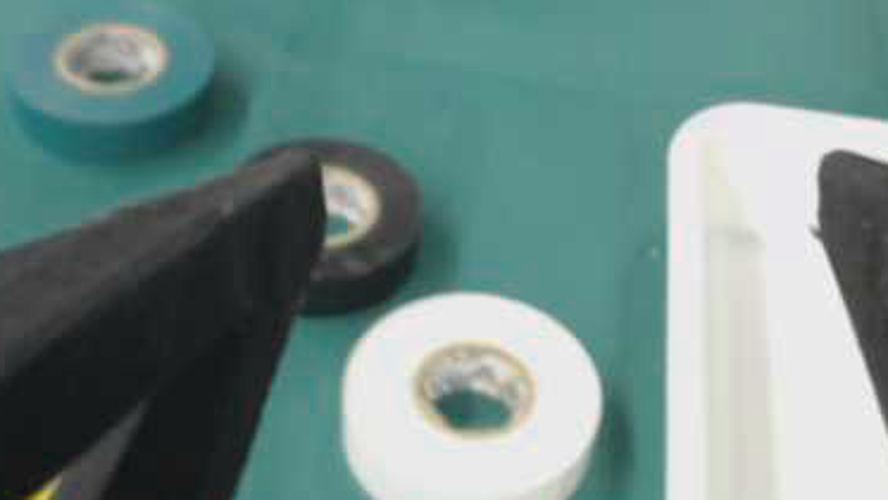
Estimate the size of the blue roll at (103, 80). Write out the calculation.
Real size ≈ 6.6 cm
Edge pixels: (13, 80), (210, 80)
Size in pixels = 210 - 13 = 197 px
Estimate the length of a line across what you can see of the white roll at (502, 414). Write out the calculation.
Real size ≈ 7.5 cm
Edge pixels: (344, 414), (601, 414)
Size in pixels = 601 - 344 = 257 px
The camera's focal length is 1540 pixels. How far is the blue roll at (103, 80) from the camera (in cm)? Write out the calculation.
Distance = focal length · real size / size in pixels = 1540 · 6.6 / 197 = 51.6 cm
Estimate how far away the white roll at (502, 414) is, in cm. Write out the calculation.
Distance = focal length · real size / size in pixels = 1540 · 7.5 / 257 = 44.9 cm
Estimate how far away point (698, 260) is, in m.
0.481
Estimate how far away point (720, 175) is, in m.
0.534
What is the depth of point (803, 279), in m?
0.538
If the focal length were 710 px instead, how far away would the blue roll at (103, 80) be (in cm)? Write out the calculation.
Distance = focal length · real size / size in pixels = 710 · 6.6 / 197 = 23.8 cm
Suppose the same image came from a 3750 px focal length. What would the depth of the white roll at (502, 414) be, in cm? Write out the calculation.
Distance = focal length · real size / size in pixels = 3750 · 7.5 / 257 = 109.4 cm
